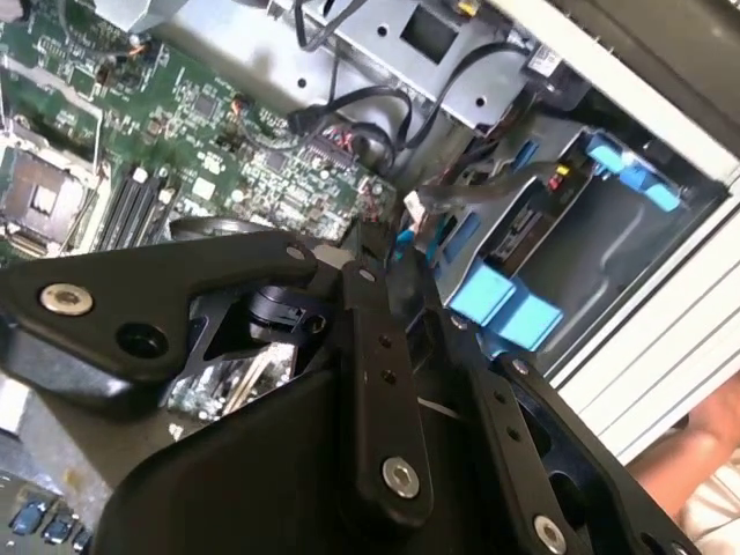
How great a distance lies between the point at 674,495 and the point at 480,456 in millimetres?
715

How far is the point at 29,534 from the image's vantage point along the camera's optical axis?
1.010 ft

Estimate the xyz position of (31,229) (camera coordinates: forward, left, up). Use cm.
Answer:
(33.9, 25.2, 3.5)

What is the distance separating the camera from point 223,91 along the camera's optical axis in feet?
1.00

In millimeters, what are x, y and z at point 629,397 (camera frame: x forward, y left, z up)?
(230, -133, -61)

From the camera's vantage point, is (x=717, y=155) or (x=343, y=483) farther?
(x=717, y=155)

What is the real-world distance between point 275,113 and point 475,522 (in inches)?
11.67

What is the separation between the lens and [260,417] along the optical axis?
7.1 centimetres

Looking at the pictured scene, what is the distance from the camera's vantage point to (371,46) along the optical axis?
0.23m

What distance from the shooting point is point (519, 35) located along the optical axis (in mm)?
209

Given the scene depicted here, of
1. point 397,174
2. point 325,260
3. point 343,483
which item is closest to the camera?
point 343,483

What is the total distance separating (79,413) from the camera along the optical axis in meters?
0.06

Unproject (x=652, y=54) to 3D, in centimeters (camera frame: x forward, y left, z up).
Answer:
(16.5, -10.4, 8.1)

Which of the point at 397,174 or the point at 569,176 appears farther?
the point at 397,174

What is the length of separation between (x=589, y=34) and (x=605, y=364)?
149mm

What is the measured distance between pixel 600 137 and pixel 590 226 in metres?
0.09

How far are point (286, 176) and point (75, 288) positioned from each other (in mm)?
273

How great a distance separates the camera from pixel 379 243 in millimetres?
141

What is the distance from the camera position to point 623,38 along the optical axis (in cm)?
16.3

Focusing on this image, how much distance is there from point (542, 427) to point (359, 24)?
0.660 ft

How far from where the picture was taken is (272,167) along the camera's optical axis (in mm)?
327

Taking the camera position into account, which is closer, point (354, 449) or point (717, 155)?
point (354, 449)

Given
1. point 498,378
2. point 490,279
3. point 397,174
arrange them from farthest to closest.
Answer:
1. point 397,174
2. point 490,279
3. point 498,378
